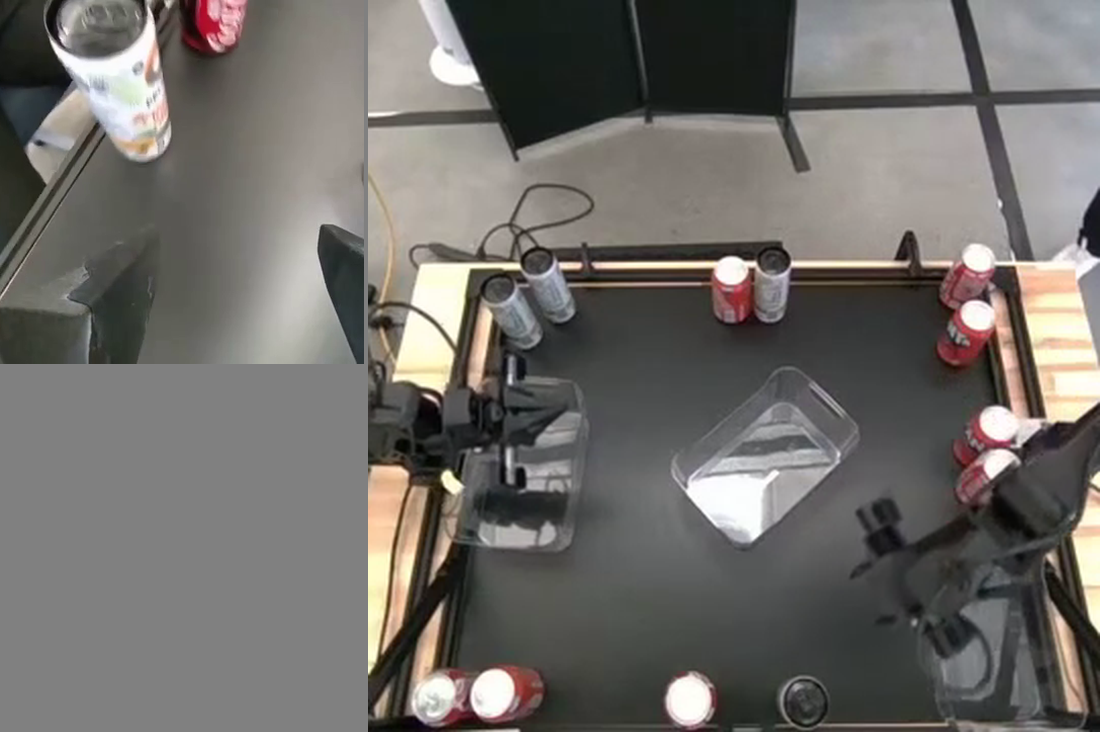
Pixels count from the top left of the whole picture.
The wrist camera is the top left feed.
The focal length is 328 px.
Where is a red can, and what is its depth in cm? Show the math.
Pixel: (213, 20)
Edges: (182, 27), (242, 27)
Apparent size = 242 - 182 = 60 px
Physical size ≈ 6.0 cm
Depth = focal length * physical size / apparent size = 328 * 6.0 / 60 = 32.8 cm
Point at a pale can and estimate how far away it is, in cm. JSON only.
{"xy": [114, 79], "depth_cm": 18.3}
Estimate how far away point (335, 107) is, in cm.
33.7
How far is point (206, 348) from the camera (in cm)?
27.7
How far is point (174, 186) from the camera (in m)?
0.313
